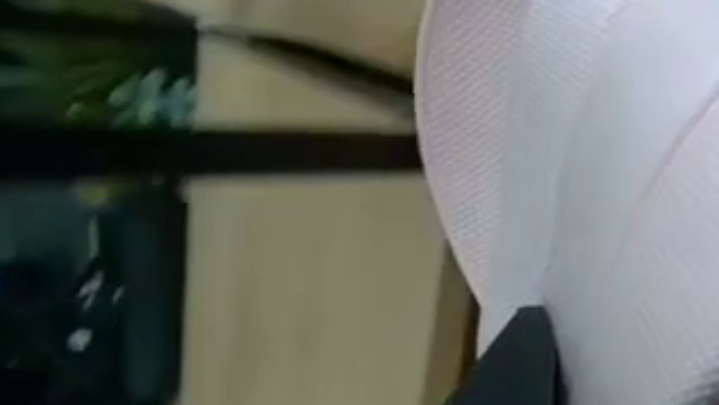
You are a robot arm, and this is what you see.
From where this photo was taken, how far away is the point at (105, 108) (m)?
0.376 meters
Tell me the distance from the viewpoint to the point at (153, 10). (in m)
0.367 meters
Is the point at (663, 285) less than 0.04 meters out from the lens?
No
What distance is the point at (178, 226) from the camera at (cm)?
48.0 centimeters
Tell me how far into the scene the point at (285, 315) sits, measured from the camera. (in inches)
11.3 inches
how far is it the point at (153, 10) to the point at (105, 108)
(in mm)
51 millimeters
